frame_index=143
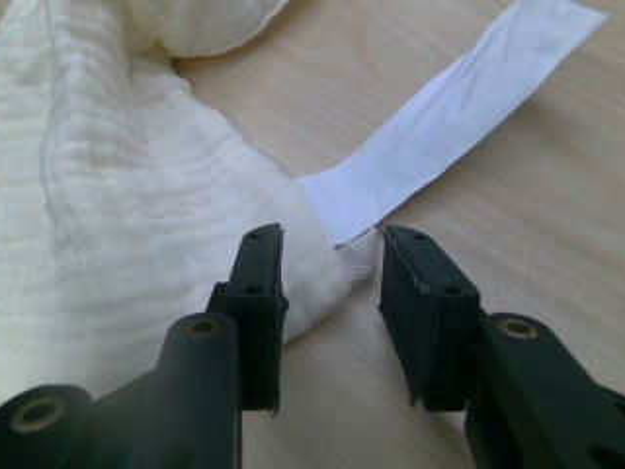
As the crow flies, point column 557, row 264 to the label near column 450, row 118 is 4.8 centimeters.
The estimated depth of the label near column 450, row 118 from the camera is 11.8 centimeters.
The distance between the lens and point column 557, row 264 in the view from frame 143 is 11.4 centimeters.
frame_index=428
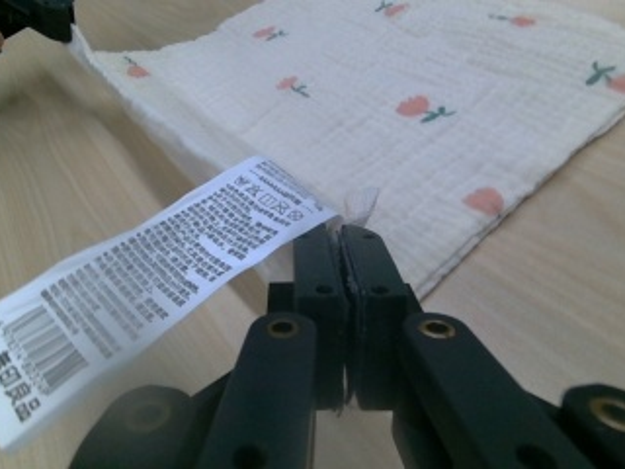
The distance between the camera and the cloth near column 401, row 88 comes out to 24.1 centimeters.
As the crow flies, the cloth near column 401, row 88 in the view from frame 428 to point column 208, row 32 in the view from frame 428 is 19.2 centimeters.
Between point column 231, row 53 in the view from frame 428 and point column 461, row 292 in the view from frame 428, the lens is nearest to point column 461, row 292 in the view from frame 428.
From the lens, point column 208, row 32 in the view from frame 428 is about 34.7 centimeters away.
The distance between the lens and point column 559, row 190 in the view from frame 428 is 17.8 centimeters.
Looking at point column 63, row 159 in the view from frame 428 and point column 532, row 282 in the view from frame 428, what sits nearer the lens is point column 532, row 282 in the view from frame 428.
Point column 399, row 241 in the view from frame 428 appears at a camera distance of 18.1 centimeters.
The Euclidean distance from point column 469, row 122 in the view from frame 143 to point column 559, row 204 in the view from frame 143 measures 3.4 centimeters.
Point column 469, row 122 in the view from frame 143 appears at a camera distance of 12.3 centimeters.
